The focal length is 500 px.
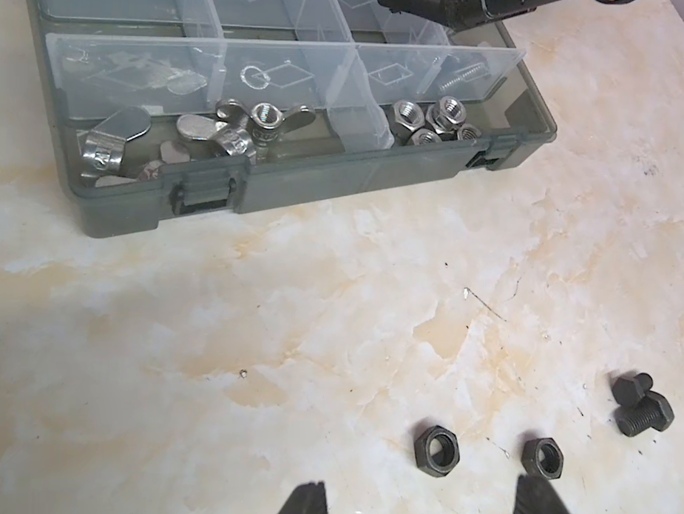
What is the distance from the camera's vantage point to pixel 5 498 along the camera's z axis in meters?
0.211

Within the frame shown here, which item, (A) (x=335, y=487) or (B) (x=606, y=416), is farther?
(B) (x=606, y=416)

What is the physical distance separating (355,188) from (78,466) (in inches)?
7.07

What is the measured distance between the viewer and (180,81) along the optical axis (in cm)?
26.5

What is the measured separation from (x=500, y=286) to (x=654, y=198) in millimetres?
221

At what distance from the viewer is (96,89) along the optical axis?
252 mm

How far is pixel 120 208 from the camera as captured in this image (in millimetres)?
230

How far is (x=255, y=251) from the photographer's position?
27.9cm

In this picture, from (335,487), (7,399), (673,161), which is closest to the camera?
(7,399)

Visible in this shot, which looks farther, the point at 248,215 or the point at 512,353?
the point at 512,353

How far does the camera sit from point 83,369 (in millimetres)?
234

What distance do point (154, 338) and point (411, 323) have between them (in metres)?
0.135

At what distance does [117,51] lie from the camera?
0.771 ft

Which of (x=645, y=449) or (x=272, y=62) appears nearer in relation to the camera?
(x=272, y=62)

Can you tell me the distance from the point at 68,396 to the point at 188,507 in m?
0.066

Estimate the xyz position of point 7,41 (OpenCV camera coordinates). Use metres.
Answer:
(-0.169, -0.105, 0.279)

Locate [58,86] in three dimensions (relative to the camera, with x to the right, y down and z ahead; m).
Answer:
(-0.124, -0.072, 0.239)

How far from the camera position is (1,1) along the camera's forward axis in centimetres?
28.7

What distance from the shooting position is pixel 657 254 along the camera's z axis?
0.394 meters

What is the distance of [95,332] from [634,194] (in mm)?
422

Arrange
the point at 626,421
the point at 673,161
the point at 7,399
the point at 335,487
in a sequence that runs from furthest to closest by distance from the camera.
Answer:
the point at 673,161 > the point at 626,421 > the point at 335,487 > the point at 7,399

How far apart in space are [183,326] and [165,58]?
12.0cm

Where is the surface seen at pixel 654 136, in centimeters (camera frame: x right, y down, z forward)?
(32.5, -11.7, 46.4)
